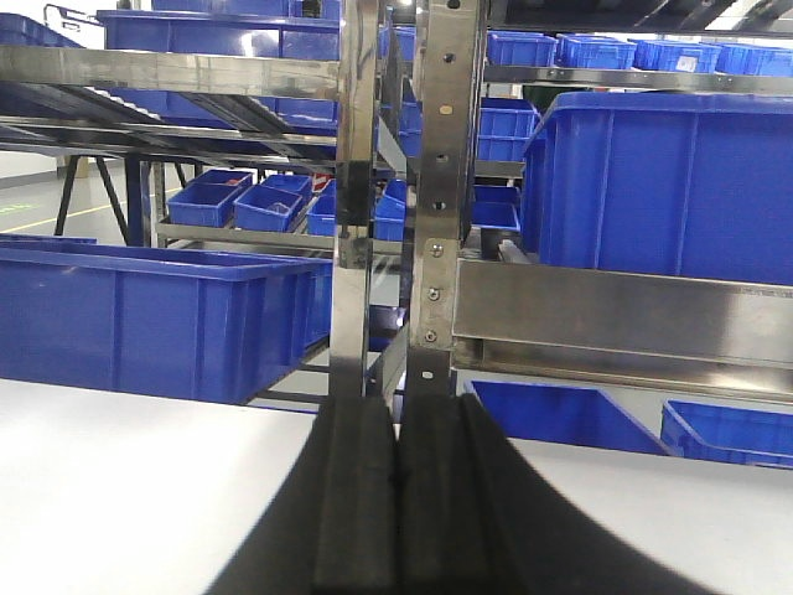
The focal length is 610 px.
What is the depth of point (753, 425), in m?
1.271
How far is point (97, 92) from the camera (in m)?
0.884
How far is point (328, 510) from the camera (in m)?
0.079
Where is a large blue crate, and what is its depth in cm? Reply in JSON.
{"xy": [682, 203], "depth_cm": 51.7}
